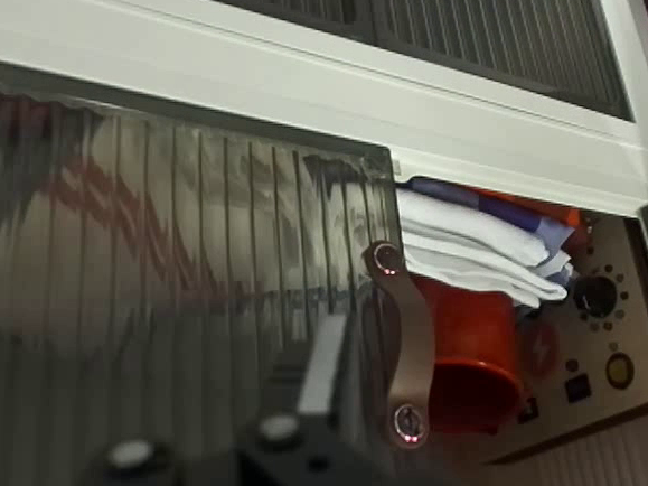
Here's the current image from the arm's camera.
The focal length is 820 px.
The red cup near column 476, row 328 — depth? 479 millimeters.
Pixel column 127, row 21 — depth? 366 millimeters.
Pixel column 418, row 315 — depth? 341 millimeters.
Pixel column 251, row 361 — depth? 317 millimeters.
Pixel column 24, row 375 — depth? 281 millimeters.
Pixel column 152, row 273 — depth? 316 millimeters.
